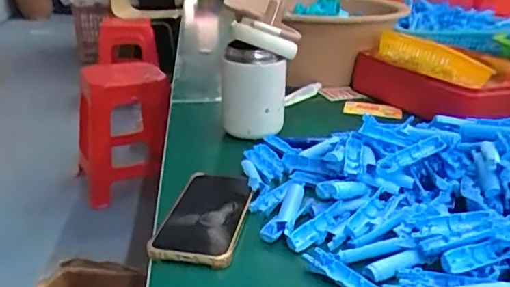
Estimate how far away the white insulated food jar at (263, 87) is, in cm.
66.6
